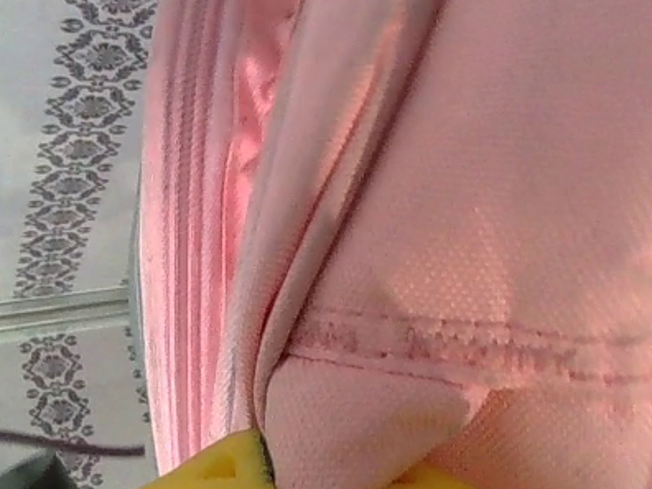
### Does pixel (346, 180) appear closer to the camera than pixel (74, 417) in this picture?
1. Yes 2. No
1.

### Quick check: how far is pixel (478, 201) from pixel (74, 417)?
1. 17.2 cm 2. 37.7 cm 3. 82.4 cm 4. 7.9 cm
3.

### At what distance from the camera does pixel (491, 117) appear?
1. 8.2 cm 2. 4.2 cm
1.

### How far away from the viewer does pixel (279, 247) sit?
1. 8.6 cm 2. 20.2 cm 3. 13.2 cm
1.

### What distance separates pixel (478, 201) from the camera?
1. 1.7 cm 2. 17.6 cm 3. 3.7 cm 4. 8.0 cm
4.

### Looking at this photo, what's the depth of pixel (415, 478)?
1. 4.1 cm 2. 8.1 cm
2.

